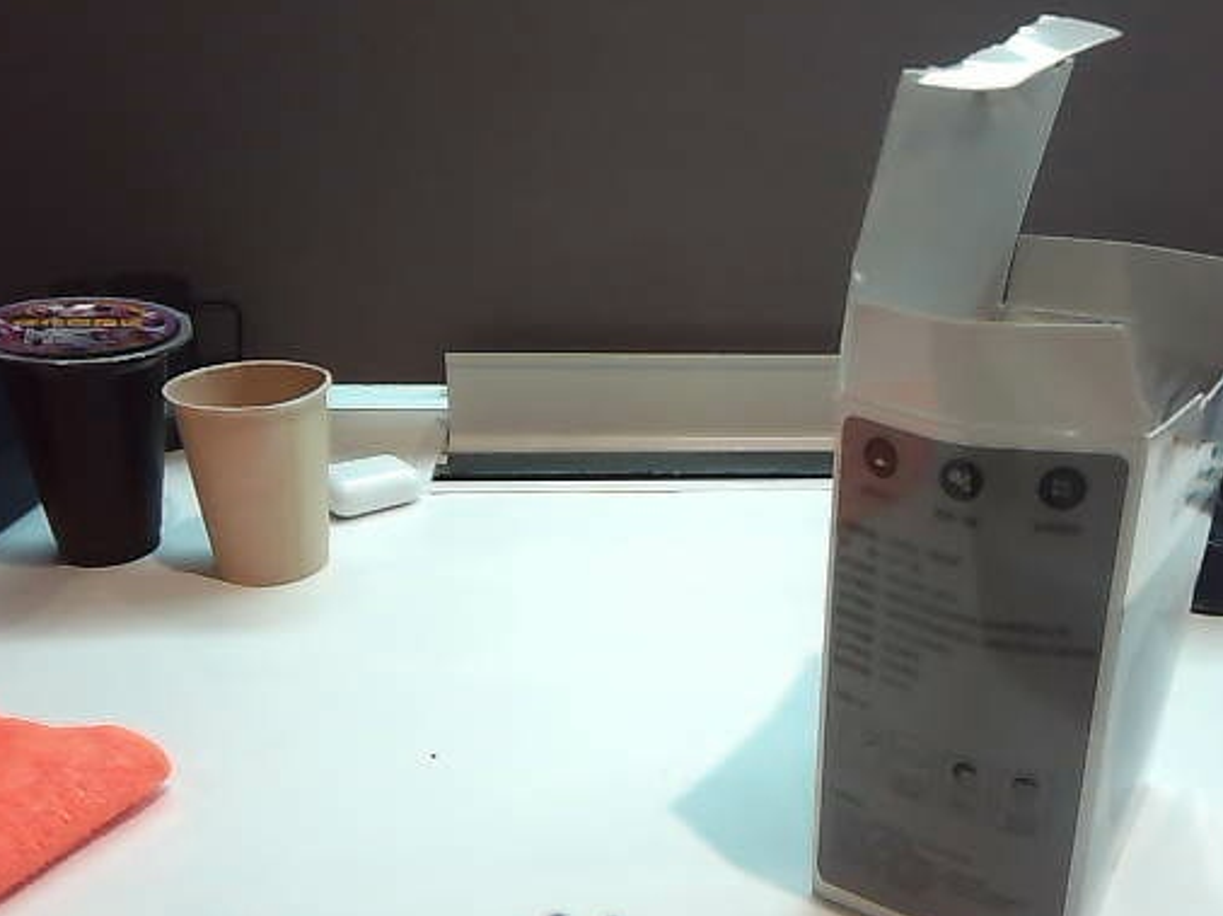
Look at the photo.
length the paper cup located at <250, 419> please Roughly 11.0 centimetres.
Q: distance between the orange cloth located at <3, 796> and the paper cup located at <250, 419>? Roughly 18.7 centimetres.
What's nearer the camera in this picture, the dark cup located at <83, 385> or the orange cloth? The orange cloth.
